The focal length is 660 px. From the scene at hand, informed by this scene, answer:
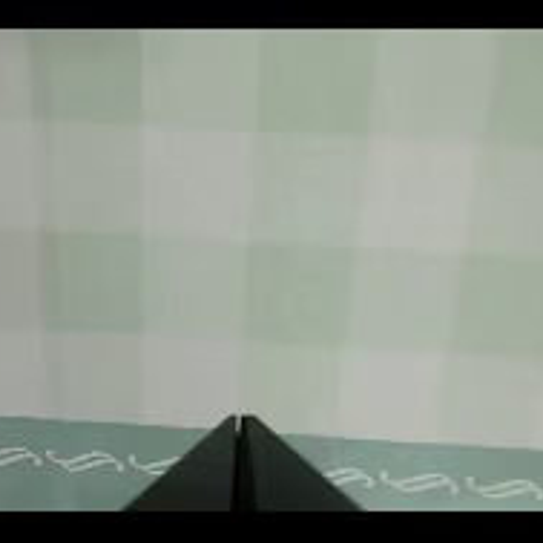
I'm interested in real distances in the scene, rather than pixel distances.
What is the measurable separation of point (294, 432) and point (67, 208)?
5.33 inches

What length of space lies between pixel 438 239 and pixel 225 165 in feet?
0.292

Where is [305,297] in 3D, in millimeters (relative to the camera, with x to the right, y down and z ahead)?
(14, 11, 272)

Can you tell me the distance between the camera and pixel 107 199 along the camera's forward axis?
25.9 centimetres

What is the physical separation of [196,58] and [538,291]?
16.2 centimetres

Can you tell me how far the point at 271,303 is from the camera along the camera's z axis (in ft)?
0.891

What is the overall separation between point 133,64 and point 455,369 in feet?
0.583

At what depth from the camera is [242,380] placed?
281 millimetres

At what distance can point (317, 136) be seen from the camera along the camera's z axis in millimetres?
254

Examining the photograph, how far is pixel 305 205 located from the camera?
10.30 inches

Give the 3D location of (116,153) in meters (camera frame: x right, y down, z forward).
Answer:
(-0.060, -0.046, 0.254)

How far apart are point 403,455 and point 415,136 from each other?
137 mm

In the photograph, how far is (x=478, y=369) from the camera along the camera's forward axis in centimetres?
28.1

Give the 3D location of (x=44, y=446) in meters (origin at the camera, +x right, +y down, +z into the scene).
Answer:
(-0.102, 0.079, 0.288)

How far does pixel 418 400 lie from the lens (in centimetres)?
28.4

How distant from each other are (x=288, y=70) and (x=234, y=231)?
0.209ft

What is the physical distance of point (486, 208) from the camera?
0.263m

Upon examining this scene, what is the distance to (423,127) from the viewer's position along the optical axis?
0.254 meters
